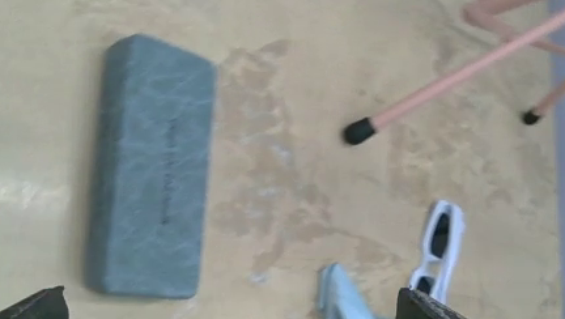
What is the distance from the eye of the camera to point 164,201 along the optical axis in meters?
0.34

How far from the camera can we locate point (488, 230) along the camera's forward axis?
2.200 ft

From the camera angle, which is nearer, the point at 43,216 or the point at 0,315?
the point at 0,315

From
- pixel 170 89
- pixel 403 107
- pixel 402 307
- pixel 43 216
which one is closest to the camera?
pixel 402 307

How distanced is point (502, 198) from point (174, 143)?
0.49 m

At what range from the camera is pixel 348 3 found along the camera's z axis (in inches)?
21.57

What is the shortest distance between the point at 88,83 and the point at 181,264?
0.13 meters

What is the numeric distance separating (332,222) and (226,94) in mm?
148

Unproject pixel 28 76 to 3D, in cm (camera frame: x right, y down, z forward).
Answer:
(-15.1, -4.9, 33.2)

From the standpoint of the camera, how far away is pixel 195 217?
356 mm

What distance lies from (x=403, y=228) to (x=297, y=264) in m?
0.15

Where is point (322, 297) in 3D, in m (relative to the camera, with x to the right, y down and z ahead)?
(0.033, 0.116, 0.464)

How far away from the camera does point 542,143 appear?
799 millimetres

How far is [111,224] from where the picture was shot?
0.32m

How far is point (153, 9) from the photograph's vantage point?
1.307 feet

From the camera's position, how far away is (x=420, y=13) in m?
0.63

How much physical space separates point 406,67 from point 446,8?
12.0 centimetres

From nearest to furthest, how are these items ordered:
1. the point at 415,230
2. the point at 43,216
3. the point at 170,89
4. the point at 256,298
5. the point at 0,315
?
the point at 0,315 → the point at 43,216 → the point at 170,89 → the point at 256,298 → the point at 415,230

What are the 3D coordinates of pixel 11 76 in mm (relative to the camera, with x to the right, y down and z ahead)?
(-159, -48, 326)

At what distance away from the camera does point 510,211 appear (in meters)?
0.71

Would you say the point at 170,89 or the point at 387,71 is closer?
the point at 170,89

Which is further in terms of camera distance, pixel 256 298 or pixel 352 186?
pixel 352 186

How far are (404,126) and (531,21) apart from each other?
1.227 ft
